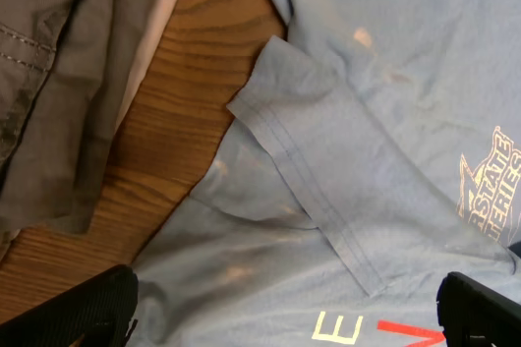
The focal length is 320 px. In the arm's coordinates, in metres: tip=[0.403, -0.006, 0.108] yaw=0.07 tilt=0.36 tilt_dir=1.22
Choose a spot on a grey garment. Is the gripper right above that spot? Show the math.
Grey garment: at (47, 188)
Spot straight below the gripper: (262, 200)
Offset right in the picture ≈ -0.093 m
Offset up in the picture ≈ 0.022 m
Picture right, in the arm's axes = (cos(yaw), sin(yaw)) = (cos(0.07), sin(0.07)) = (0.998, 0.070)
Picture up, in the arm's axes = (-sin(yaw), cos(yaw)) = (-0.070, 0.998)
Move = offset right × picture right + offset up × picture up = -0.093 × (0.998, 0.070) + 0.022 × (-0.070, 0.998) = (-0.094, 0.015) m
New position = tip + move = (0.403, -0.006) + (-0.094, 0.015) = (0.309, 0.009) m
Length of the move = √((-0.094)² + 0.015²) = 0.095 m
Lined up (within 0.02 m)? 0.095 ≥ 0.02, so no
